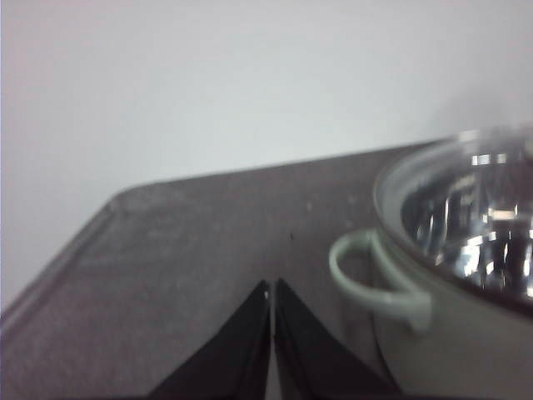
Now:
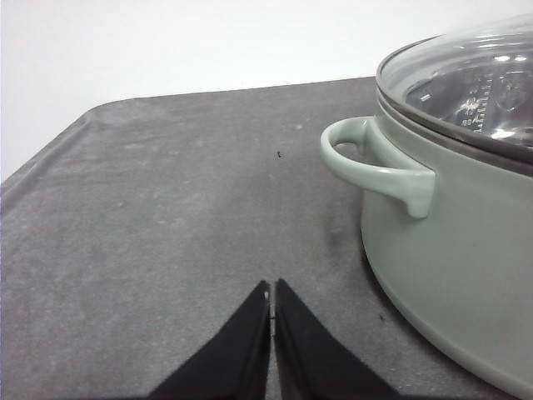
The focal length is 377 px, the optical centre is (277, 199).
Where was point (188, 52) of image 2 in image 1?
[204, 139]
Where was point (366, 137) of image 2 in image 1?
[369, 251]
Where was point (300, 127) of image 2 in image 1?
[310, 206]
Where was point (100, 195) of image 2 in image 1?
[127, 287]
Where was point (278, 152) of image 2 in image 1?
[291, 235]
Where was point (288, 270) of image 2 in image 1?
hidden
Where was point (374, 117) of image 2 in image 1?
[376, 233]
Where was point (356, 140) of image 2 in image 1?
[361, 253]
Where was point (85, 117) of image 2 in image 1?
[109, 205]
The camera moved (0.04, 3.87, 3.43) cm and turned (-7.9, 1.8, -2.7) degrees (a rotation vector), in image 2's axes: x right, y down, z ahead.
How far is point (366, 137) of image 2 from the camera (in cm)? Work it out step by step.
In image 1: (369, 251)
Lens distortion: small
Without the rotation = (369, 251) rotated by (7.9, -1.8, 2.7) degrees = (354, 202)
Disparity in y = 202 - 137 = 65 px
Pixels from centre = 202 - 199 = 3 px
Depth = (focal length · move down - pixels from centre · move ahead) / disparity = (377 · 3.87 - 3 · 3.43) / 65 = (1458.99 - 10.29) / 65 = 1448.7 / 65 = 22.3 cm
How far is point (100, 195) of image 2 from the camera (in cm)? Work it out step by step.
In image 1: (127, 287)
Lens distortion: small
Without the rotation = (127, 287) rotated by (7.9, -1.8, 2.7) degrees = (114, 227)
Disparity in y = 227 - 195 = 32 px
Pixels from centre = 227 - 199 = 28 px
Depth = (focal length · move down - pixels from centre · move ahead) / disparity = (377 · 3.87 - 28 · 3.43) / 32 = (1458.99 - 96.04) / 32 = 1362.95 / 32 = 42.6 cm
